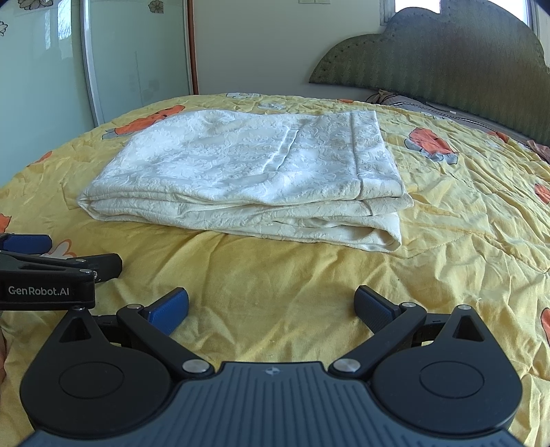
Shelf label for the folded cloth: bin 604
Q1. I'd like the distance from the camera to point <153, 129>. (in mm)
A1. Approximately 278 millimetres.

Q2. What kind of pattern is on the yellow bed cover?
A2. Scattered reddish flowers

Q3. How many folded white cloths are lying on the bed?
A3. There is one folded white cloth on the bed.

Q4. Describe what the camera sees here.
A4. A folded white cloth lies on a bed with a yellow cover, and a dark curved headboard stands at the far end. Black gripper parts with blue edges reach in from the bottom and left of the view. Behind the bed are a pale wall and what look like glass or glossy panels on the left.

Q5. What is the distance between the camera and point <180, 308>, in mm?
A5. Approximately 125 millimetres.

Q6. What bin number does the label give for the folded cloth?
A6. Bin 604

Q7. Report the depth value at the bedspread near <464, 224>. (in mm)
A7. Approximately 197 millimetres.

